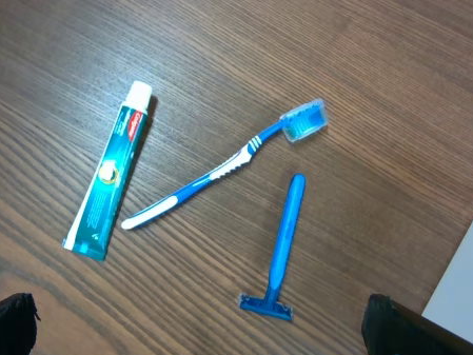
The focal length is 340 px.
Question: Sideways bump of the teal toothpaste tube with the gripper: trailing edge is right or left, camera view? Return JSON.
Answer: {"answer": "right"}

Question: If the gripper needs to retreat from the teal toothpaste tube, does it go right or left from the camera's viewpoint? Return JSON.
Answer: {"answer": "right"}

